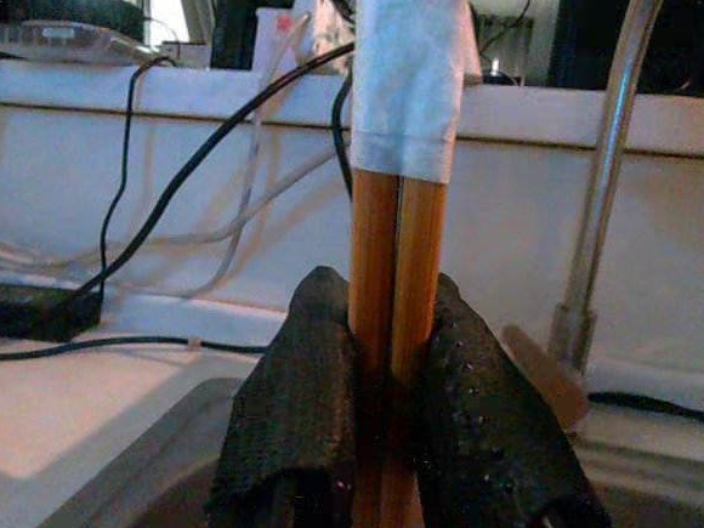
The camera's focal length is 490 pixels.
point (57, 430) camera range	30.4 cm
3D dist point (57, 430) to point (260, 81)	27.5 cm
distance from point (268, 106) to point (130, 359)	23.7 cm
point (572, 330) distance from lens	34.6 cm
